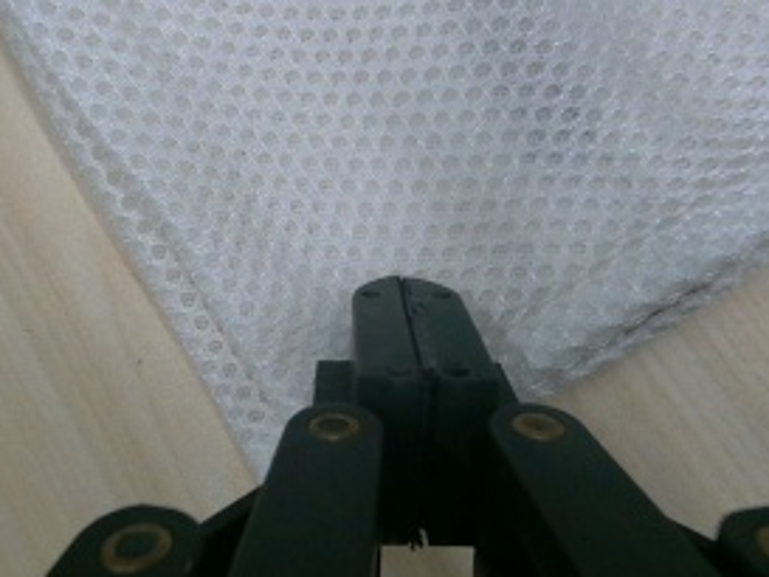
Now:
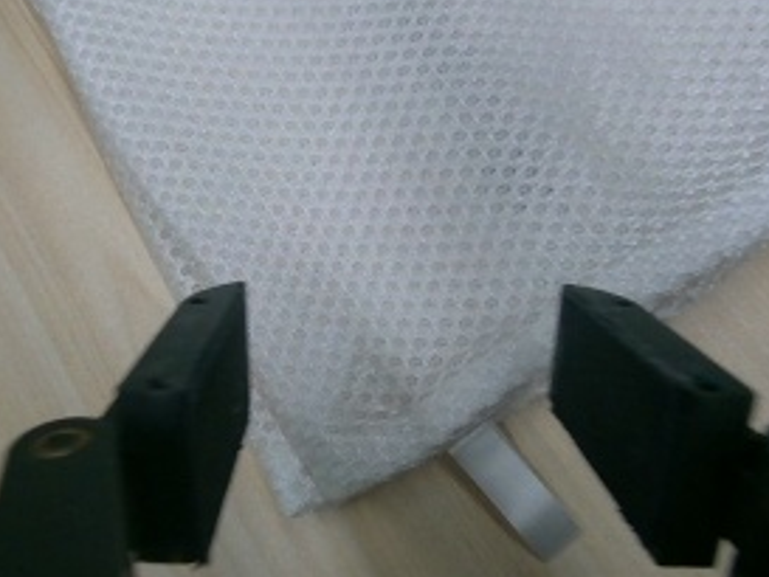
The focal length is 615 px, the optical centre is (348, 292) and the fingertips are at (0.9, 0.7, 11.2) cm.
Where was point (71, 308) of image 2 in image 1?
[48, 294]
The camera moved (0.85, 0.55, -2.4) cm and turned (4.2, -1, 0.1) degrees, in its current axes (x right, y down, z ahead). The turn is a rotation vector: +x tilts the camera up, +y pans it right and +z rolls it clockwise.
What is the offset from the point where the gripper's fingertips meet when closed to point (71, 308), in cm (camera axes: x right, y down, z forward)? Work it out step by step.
Same point in image 1: (48, 294)
Lens distortion: small
Corrected for the turn = (48, 294) rotated by (-4.2, 1, -0.1) degrees = (60, 339)
Shift in y = 339 - 308 = 31 px
Pixels from centre = 339 - 292 = 47 px
Depth = (focal length * move down - pixels from centre * move ahead) / shift = (615 * 0.55 - 47 * (-2.4)) / 31 = (338.25 - (-112.8)) / 31 = 451.05 / 31 = 14.6 cm
Right of the camera = (x - centre x) * depth / focal length = (71 - 348) * 14.6 / 615 = -6.6 cm
Down from the camera = (y - centre y) * depth / focal length = (308 - 292) * 14.6 / 615 = 0.4 cm
From the fingertips = (right, down, depth) - fingertips = (-6.6, 0.4, 14.6) - (0.9, 0.7, 11.2) = (-7.5, -0.3, 3.4) cm
If I closed now, would that point be between the fingertips? no
